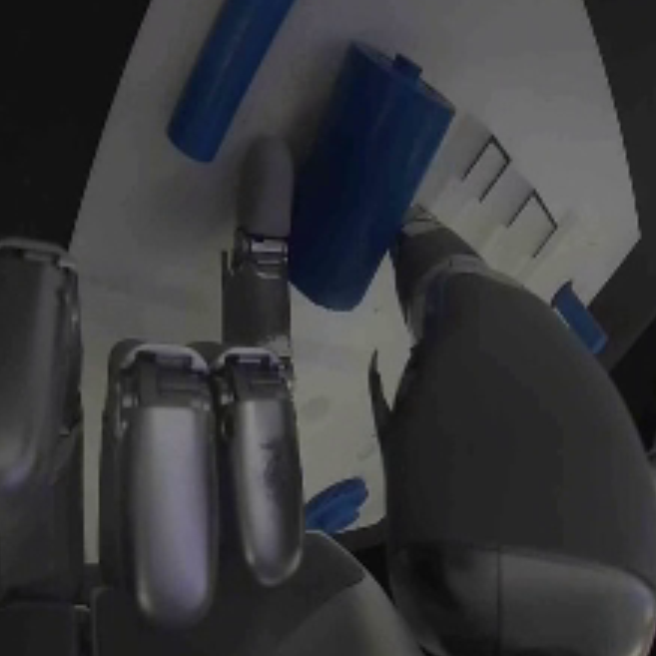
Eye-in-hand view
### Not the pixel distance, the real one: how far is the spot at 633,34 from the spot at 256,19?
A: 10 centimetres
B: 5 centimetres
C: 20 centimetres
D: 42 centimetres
C

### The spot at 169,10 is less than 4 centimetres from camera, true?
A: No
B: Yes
A

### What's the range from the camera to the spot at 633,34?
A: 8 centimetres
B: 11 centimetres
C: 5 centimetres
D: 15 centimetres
D

